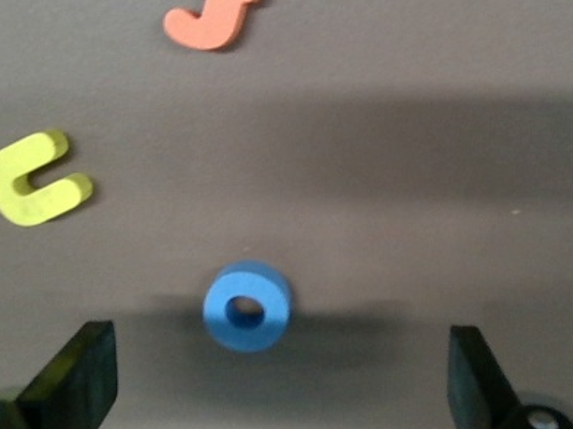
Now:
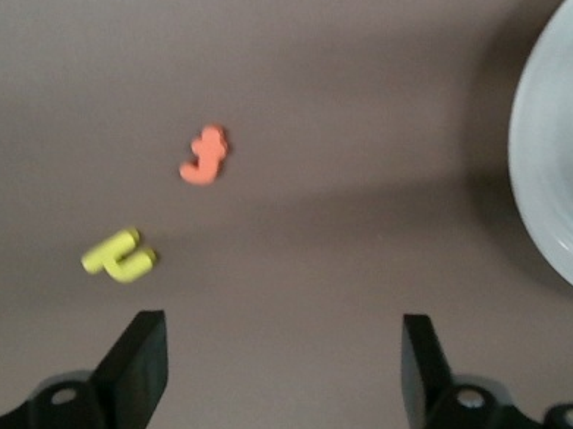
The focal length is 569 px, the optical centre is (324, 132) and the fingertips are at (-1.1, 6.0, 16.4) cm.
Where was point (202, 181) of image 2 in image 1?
[206, 44]
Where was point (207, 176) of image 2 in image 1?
[216, 35]
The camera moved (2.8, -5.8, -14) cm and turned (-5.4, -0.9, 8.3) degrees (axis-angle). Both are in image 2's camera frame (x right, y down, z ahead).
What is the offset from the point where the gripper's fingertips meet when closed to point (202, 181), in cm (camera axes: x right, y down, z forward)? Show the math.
Same point in image 1: (206, 44)
Lens distortion: small
Corrected for the turn = (206, 44) rotated by (5.4, 0.9, -8.3) degrees = (198, 6)
Shift in y = 6 - 181 = -175 px
Pixels from centre = 6 - 132 = -126 px
Depth = (focal length * move down - pixels from centre * move ahead) / shift = (569 * (-5.8) - (-126) * (-14)) / (-175) = (-3300.2 - 1764) / (-175) = -5064.2 / (-175) = 28.9 cm
Right of the camera = (x - centre x) * depth / focal length = (202 - 324) * 28.9 / 569 = -6.2 cm
Down from the camera = (y - centre y) * depth / focal length = (181 - 132) * 28.9 / 569 = 2.5 cm
Offset = (right, down, depth) - fingertips = (-6.2, 2.5, 28.9) - (-1.1, 6.0, 16.4) = (-5.1, -3.5, 12.5) cm
If I closed now, would that point be between the fingertips? no
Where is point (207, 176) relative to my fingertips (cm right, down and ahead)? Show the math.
Same point in image 1: (216, 35)
Lens distortion: small
Corrected for the turn = (216, 35) rotated by (5.4, 0.9, -8.3) degrees = (206, -4)
Shift in y = -4 - 176 = -180 px
Pixels from centre = -4 - 132 = -136 px
Depth = (focal length * move down - pixels from centre * move ahead) / shift = (569 * (-5.8) - (-136) * (-14)) / (-180) = (-3300.2 - 1904) / (-180) = -5204.2 / (-180) = 28.9 cm
Right of the camera = (x - centre x) * depth / focal length = (207 - 324) * 28.9 / 569 = -5.9 cm
Down from the camera = (y - centre y) * depth / focal length = (176 - 132) * 28.9 / 569 = 2.2 cm
Offset = (right, down, depth) - fingertips = (-5.9, 2.2, 28.9) - (-1.1, 6.0, 16.4) = (-4.8, -3.8, 12.5) cm
If I closed now, would that point be between the fingertips? no
